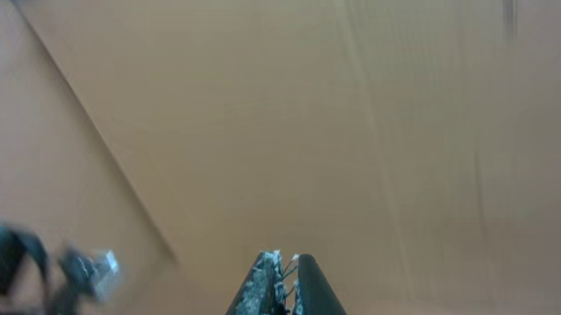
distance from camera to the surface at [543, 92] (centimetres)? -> I'd estimate 42.4 centimetres.
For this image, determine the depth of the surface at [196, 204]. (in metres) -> Roughly 0.897 metres from the viewpoint.
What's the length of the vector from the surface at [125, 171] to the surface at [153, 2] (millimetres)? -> roughly 488 millimetres
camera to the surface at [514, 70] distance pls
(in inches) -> Close to 16.7 inches.
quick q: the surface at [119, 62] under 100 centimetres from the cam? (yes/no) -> Yes
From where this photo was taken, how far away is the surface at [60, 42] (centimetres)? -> It's roughly 76.0 centimetres from the lens.
